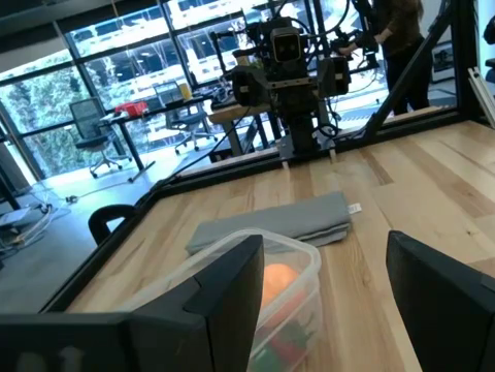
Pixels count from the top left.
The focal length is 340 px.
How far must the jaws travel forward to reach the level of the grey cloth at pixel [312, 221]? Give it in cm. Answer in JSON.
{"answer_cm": 33.6}
